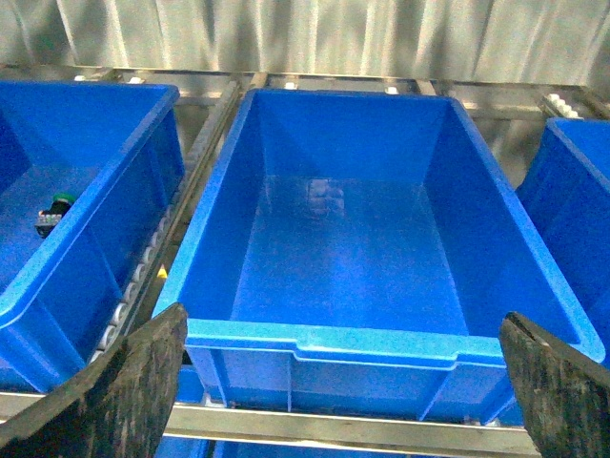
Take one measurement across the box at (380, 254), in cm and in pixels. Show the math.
Actual size ≈ 35.8 cm
Opposite edges: (183, 242), (556, 266)
Size in the image = sqrt((556 - 183)^2 + (266 - 242)^2) = 374 px
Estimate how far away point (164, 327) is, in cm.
8.7
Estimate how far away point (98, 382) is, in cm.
6.9
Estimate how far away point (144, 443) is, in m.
0.081
